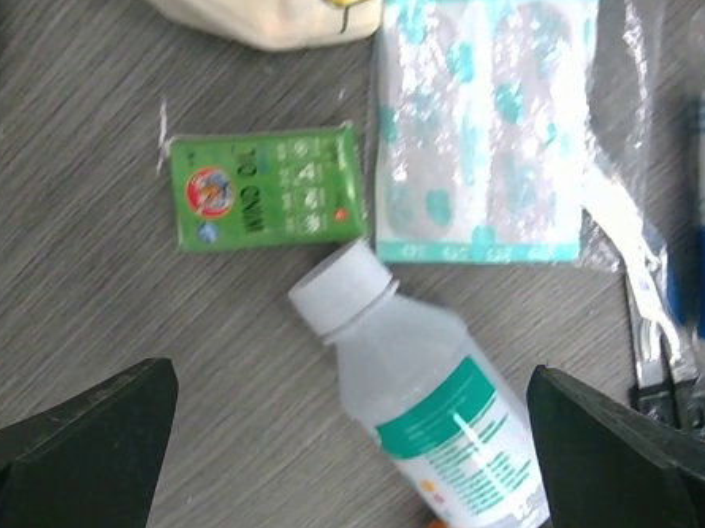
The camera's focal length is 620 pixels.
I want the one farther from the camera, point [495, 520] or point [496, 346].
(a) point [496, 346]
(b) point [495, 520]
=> (a) point [496, 346]
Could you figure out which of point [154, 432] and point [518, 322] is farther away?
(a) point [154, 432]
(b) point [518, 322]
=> (b) point [518, 322]
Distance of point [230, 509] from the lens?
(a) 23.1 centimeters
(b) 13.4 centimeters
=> (a) 23.1 centimeters
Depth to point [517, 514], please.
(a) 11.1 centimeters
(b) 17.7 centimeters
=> (b) 17.7 centimeters
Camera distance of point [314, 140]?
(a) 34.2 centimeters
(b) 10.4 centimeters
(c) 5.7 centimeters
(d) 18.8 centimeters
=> (d) 18.8 centimeters
